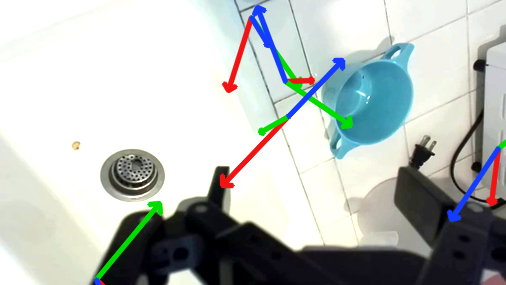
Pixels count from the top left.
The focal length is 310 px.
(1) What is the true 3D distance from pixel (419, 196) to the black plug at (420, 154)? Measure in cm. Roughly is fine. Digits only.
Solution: 36
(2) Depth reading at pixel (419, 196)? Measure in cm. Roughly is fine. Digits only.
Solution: 14
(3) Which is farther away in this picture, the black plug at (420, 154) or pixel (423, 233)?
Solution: black plug at (420, 154)
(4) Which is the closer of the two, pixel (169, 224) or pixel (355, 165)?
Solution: pixel (169, 224)
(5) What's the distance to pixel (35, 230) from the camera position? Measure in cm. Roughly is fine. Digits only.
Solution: 48
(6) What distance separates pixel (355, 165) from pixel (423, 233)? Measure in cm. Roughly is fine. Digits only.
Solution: 33
